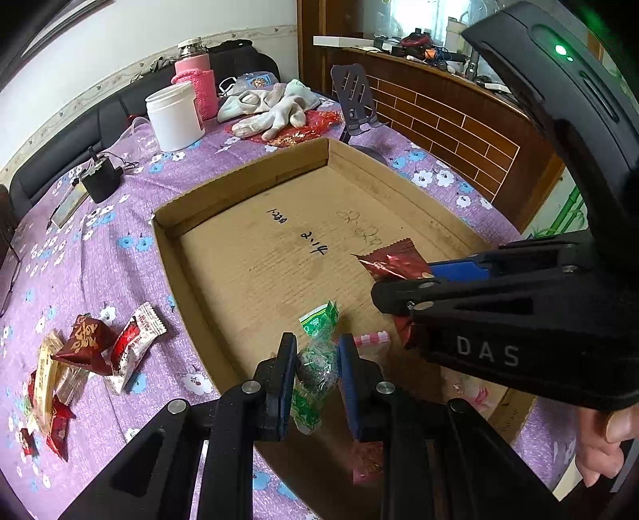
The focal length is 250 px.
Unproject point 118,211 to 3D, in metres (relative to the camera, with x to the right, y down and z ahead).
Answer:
(-0.263, -0.085, 0.240)

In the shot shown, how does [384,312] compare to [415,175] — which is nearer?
[384,312]

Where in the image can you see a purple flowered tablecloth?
[99, 255]

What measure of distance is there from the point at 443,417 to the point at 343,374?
4.7 centimetres

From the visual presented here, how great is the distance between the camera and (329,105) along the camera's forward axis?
0.37 metres

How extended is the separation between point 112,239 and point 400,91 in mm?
985

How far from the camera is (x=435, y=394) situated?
136 mm

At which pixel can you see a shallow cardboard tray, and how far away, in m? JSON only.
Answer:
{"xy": [239, 193], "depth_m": 0.228}

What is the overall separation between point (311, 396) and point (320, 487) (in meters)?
0.07

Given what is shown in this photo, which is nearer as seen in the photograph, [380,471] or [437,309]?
[437,309]

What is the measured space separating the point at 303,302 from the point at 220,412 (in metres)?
0.12

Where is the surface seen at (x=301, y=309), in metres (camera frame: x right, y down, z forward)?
(-0.010, 0.024, 0.172)

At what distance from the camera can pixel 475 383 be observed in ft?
0.42

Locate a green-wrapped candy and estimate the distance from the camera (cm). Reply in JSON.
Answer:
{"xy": [317, 352], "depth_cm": 11.0}

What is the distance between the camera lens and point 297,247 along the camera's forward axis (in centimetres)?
20.2

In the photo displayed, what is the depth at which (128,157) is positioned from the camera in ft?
1.05

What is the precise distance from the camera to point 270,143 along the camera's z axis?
0.29 meters

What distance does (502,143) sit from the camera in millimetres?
517

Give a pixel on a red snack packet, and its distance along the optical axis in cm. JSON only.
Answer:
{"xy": [393, 261], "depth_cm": 14.5}

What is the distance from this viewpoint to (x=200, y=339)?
0.438 feet

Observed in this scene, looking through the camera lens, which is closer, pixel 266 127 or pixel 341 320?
pixel 341 320
